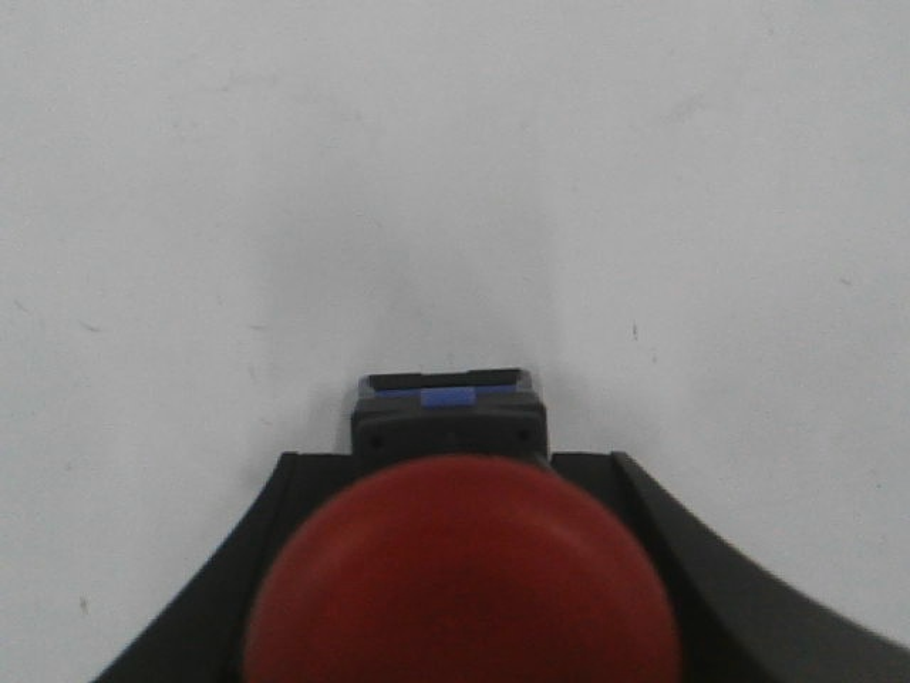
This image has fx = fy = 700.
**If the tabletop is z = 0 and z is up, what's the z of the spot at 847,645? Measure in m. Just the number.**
0.078

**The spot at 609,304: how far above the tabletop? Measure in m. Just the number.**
0.000

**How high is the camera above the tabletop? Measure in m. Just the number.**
0.140

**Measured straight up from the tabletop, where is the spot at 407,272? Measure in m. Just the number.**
0.000

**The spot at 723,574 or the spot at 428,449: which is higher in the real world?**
spot at 723,574

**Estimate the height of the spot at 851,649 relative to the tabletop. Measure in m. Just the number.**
0.079

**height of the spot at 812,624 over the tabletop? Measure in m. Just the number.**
0.072

